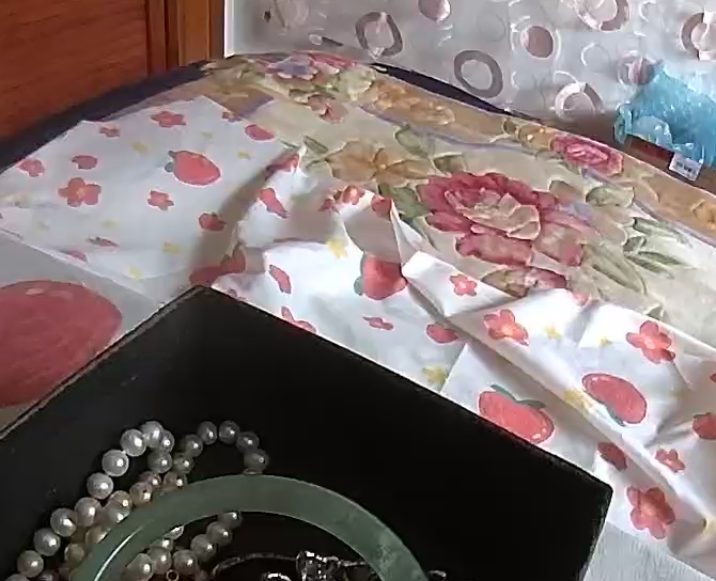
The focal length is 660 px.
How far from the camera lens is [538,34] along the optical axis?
1.771 meters

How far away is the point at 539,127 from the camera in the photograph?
48.37 inches

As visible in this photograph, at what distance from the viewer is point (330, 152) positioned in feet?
3.442

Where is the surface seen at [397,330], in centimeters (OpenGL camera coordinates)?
(4.1, -4.1, -69.5)

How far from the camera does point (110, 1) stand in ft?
3.437

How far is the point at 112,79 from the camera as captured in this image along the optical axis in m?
1.127

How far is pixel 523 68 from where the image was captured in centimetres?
184.5

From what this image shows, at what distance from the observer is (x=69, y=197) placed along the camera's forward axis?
0.741m

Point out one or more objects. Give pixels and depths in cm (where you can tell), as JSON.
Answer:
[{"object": "pale green jade bangle", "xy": [151, 542]}, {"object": "pearl necklace", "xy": [140, 477]}, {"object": "black open box", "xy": [364, 392], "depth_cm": 16.6}]

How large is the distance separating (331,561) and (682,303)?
84.4cm

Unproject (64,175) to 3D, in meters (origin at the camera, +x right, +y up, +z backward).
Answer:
(-0.360, 0.158, -0.767)

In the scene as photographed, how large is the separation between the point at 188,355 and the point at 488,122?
3.751 feet

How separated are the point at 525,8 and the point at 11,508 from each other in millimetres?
1922

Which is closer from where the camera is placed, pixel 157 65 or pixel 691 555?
pixel 691 555

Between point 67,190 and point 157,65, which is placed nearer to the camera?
point 67,190

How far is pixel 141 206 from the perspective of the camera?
30.96 inches

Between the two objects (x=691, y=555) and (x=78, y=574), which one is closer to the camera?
(x=78, y=574)

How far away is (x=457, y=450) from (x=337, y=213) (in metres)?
0.678
